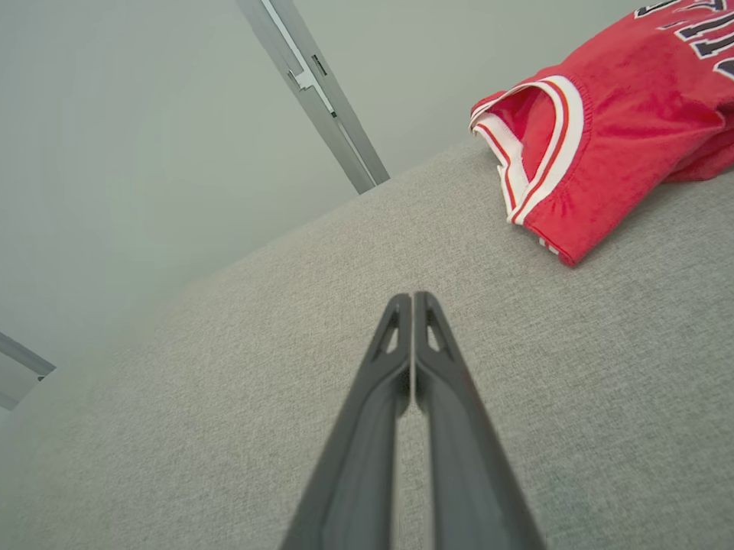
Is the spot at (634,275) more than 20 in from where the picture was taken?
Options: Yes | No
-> No
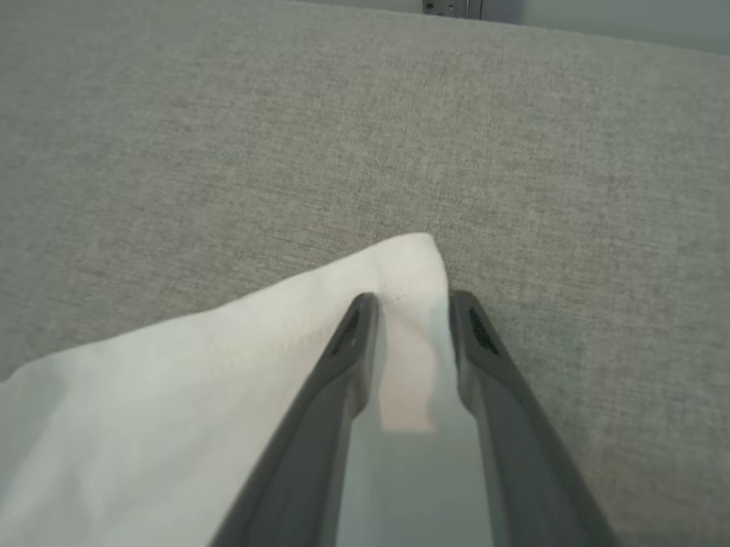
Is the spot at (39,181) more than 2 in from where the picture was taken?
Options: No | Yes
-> Yes
